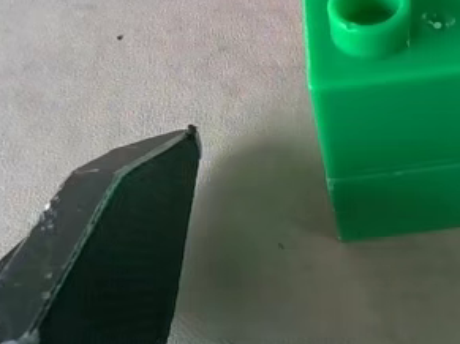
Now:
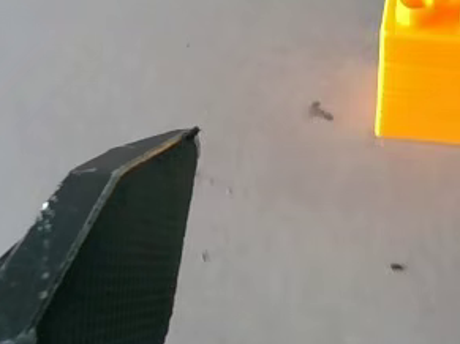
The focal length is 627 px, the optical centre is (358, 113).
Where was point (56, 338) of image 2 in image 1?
on the gripper
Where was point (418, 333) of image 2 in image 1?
out of view
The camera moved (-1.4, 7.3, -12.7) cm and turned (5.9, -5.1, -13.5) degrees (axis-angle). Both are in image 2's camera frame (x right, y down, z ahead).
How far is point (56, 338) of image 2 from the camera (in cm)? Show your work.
Same point in image 1: it moves with the camera, so can't triangulate
Depth: about 6.0 cm
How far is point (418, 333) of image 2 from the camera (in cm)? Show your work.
Same point in image 1: out of view, so can't triangulate
Depth: about 13.1 cm
